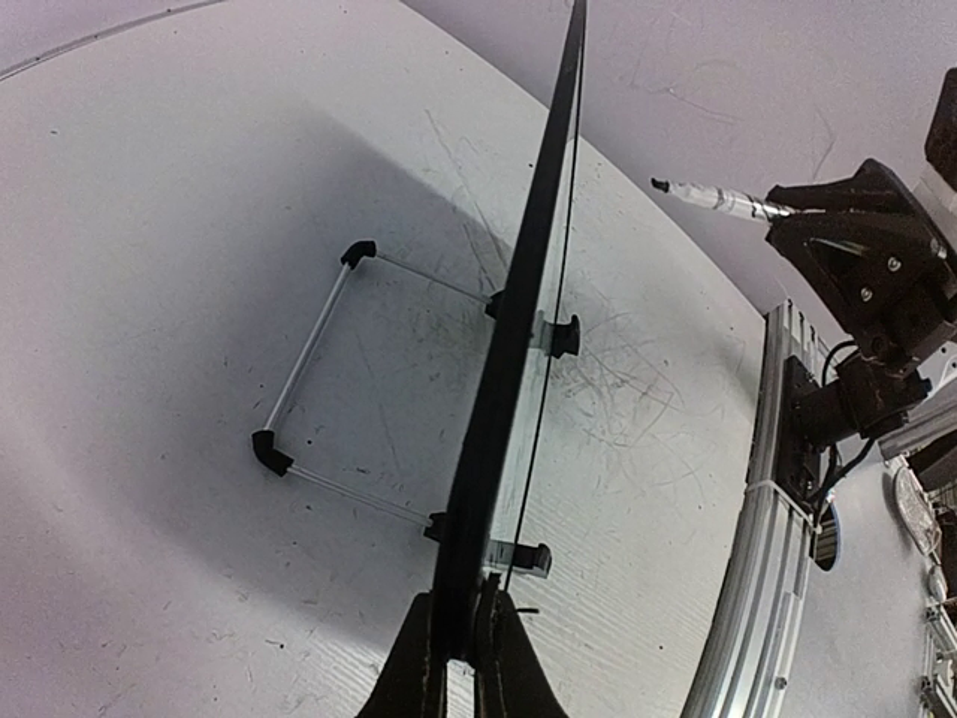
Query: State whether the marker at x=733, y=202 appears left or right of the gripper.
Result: right
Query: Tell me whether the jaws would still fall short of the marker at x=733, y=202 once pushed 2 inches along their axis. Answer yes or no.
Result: yes
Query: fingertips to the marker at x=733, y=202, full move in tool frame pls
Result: right 4.1 inches, up 2.5 inches and forward 4.8 inches
